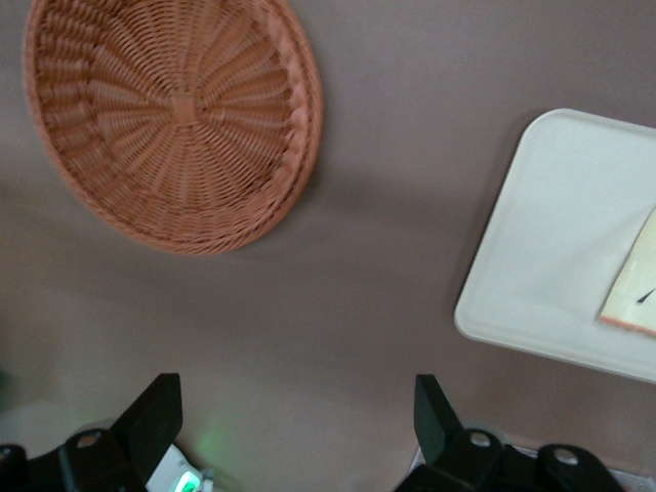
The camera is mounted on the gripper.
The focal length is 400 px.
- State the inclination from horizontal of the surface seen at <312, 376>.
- 0 degrees
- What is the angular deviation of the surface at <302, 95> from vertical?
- 30 degrees
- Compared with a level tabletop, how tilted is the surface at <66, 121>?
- 56 degrees
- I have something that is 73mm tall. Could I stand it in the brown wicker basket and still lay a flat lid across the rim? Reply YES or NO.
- NO
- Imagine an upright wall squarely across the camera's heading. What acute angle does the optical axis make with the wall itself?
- 22 degrees
